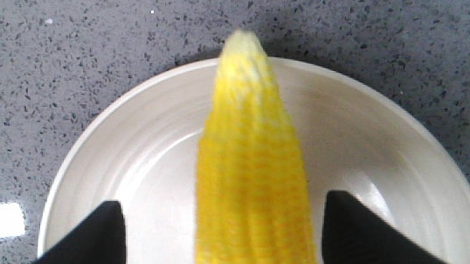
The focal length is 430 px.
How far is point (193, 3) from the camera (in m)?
0.211
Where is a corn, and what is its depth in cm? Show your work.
Pixel: (256, 262)
Endpoints: (197, 190), (307, 186)
Apparent size = √((307 - 197)² + (190 - 186)²) = 110 px
Real size ≈ 3.6 cm
Distance = focal length × real size / apparent size = 430 × 3.6 / 110 = 14.1 cm
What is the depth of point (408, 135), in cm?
17.0
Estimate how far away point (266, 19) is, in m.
0.204
